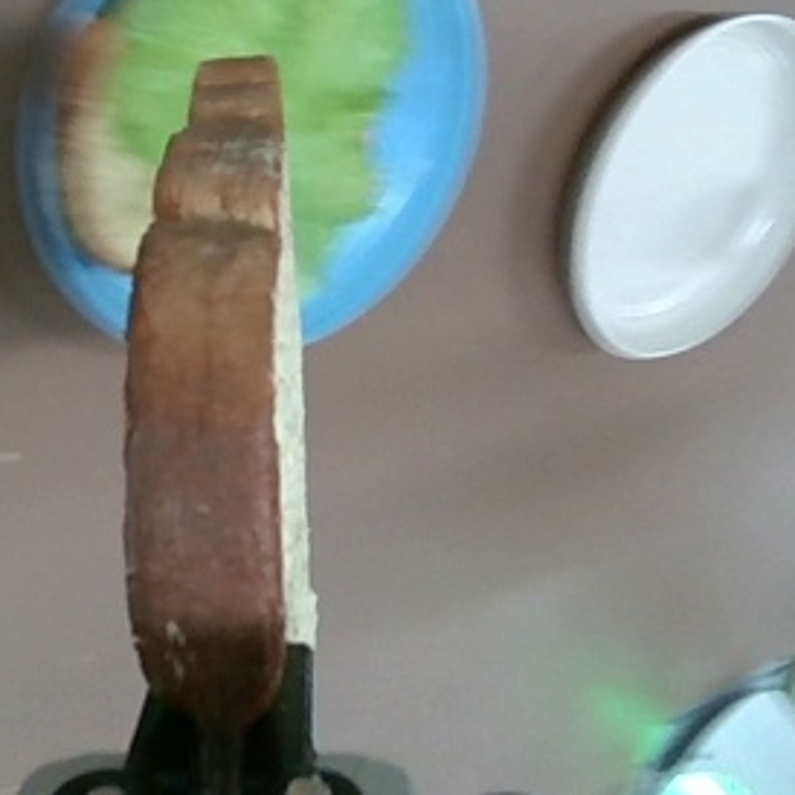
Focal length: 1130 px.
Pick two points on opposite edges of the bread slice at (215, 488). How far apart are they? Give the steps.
Real span ≈ 9.2 cm
Endpoints: (194, 96), (228, 731)
Apparent span = sqrt((228 - 194)^2 + (731 - 96)^2) = 636 px
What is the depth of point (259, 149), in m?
0.164
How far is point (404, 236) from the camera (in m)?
0.500
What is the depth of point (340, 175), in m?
0.458
